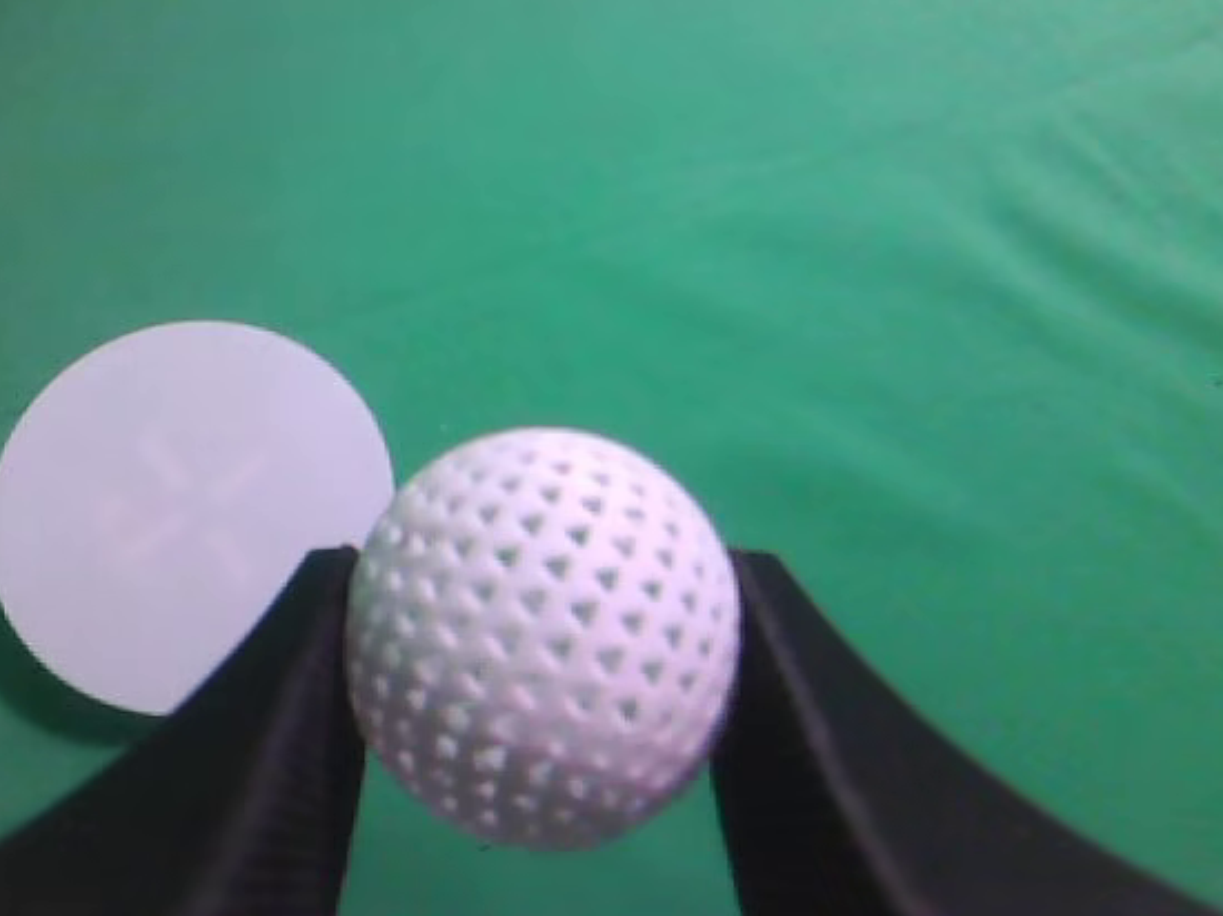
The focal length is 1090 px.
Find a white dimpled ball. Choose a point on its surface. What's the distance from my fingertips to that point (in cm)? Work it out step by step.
Where the fingertips would meet: at (550, 639), depth ≈ 12.0 cm
White dimpled ball: at (541, 621), depth ≈ 9.6 cm
Ahead = object depth - fingertip depth = 9.6 - 12.0 = -2.4 cm
Right of the fingertips ≈ -0.1 cm
Down from the fingertips ≈ -0.8 cm
Distance = sqrt(ahead^2 + right^2 + down^2) = sqrt((-2.4)^2 + (-0.1)^2 + (-0.8)^2) = 2.5 cm
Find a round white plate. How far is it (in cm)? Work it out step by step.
Position in the image: (201, 454)
Edge pixels: (17, 631), (320, 360)
Span in the image = sqrt((320 - 17)^2 + (631 - 360)^2) = 407 px
True span ≈ 11.7 cm
Distance from the camera = focal length * true span / span in the image = 1090 * 11.7 / 407 = 31.3 cm
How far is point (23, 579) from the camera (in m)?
0.326
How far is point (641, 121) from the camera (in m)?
0.365
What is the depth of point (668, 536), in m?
0.103
